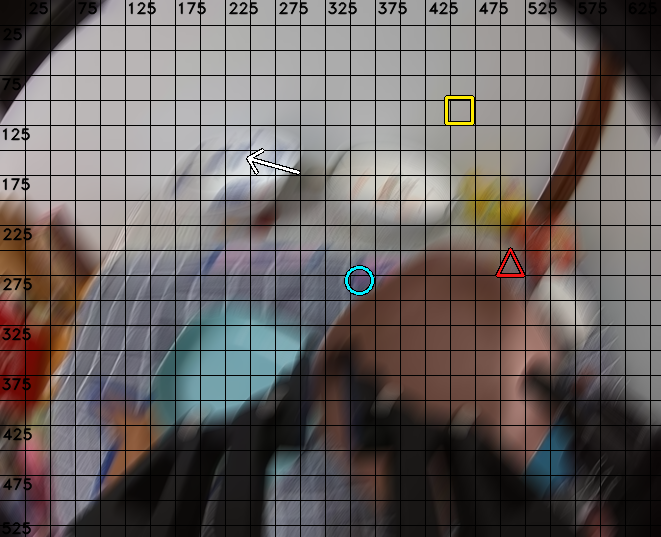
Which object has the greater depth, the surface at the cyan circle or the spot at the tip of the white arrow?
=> spot at the tip of the white arrow
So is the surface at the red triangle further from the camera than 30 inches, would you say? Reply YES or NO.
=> NO
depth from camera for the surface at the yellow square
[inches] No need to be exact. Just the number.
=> 13
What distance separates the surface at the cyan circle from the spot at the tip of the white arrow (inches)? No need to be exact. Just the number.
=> 11
